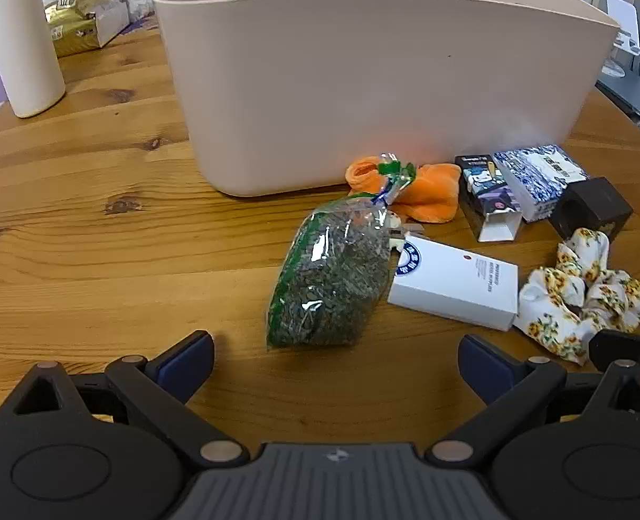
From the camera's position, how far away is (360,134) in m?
0.189

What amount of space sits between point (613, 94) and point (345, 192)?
1.877 ft

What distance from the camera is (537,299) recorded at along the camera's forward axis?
0.159 m

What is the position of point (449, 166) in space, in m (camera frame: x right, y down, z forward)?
(0.072, -0.052, 0.207)

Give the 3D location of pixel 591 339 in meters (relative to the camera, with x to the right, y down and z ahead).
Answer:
(0.116, 0.036, 0.138)

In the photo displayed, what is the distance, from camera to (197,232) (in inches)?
8.10

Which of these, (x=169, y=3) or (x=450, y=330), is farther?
(x=450, y=330)

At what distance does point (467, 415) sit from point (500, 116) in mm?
165

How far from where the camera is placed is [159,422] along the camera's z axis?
69 millimetres

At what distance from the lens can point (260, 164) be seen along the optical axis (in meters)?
0.193

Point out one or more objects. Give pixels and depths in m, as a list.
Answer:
- wooden table (73, 241): 0.200 m

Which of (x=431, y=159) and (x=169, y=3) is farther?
(x=431, y=159)

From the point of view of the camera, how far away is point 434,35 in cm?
14.9

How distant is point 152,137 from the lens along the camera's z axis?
26.3 cm

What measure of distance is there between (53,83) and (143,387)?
0.373 metres

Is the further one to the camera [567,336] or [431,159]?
[431,159]

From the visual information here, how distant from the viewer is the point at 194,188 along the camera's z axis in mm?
228

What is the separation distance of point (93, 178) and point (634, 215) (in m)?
0.392
